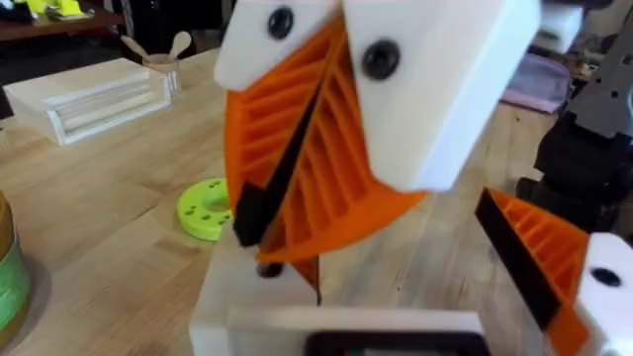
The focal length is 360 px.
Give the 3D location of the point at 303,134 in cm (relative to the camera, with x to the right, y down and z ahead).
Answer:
(-0.4, -1.7, 13.2)

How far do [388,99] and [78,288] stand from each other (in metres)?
0.34

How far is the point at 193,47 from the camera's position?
7.148 feet

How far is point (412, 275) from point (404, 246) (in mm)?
39

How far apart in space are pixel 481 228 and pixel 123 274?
15.50 inches

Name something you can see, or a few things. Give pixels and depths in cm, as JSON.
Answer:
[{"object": "holder", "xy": [166, 71], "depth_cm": 62.0}]

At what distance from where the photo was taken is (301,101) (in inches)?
5.20

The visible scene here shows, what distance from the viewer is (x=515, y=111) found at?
0.75 m

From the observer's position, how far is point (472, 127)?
106 mm

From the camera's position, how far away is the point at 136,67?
60.4cm

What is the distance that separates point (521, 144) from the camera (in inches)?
24.69

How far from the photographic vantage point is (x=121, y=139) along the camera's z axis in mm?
515

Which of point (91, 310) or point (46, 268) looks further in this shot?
point (46, 268)

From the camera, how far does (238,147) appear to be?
0.14m

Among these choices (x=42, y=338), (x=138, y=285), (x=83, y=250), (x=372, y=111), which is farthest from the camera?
(x=83, y=250)

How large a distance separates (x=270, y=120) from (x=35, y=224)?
36.6cm

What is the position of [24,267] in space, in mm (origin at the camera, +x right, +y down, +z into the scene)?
(-223, 66, 278)

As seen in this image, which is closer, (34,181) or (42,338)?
(42,338)
